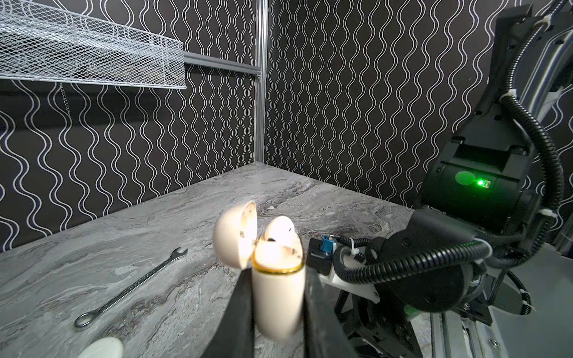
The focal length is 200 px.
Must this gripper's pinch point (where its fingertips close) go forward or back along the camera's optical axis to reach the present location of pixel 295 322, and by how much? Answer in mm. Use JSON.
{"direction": "back", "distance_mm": 27}

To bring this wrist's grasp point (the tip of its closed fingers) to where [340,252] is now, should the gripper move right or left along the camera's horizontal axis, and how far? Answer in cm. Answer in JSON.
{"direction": "right", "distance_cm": 6.9}

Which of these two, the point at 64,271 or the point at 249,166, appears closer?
the point at 64,271

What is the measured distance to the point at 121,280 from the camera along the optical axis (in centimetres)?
35.3

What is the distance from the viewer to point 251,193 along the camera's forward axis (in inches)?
26.96

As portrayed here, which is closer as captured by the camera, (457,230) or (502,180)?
(457,230)

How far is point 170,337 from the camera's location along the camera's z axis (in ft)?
0.91

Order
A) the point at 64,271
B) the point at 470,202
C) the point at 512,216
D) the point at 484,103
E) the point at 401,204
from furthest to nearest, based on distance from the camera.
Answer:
the point at 401,204
the point at 64,271
the point at 484,103
the point at 470,202
the point at 512,216

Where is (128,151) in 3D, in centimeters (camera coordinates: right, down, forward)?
(-43.6, -4.2, 57.2)

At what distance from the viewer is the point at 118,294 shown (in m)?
0.33

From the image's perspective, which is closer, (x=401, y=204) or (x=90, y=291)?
(x=90, y=291)

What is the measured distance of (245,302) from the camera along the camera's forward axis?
0.07 meters

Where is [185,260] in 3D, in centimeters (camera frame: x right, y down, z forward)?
(-19.5, 17.5, 40.4)

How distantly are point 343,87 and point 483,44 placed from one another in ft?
1.21

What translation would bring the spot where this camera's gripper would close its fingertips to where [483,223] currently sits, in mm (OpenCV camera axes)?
(195, -1, 98)

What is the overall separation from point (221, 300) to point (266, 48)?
899 millimetres

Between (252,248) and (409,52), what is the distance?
2.435ft

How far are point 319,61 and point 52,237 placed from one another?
894mm

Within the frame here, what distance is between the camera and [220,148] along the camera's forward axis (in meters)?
0.84

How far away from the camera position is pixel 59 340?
0.27 m

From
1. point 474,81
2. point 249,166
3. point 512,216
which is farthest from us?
point 249,166

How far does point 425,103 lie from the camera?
607 mm

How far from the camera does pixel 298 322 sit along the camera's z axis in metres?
0.07

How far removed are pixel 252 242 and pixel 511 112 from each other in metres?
0.28

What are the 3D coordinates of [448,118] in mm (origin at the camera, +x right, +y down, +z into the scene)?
(488, -132, 586)

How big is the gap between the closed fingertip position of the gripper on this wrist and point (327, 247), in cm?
17.5

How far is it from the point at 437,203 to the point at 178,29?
2.506 ft
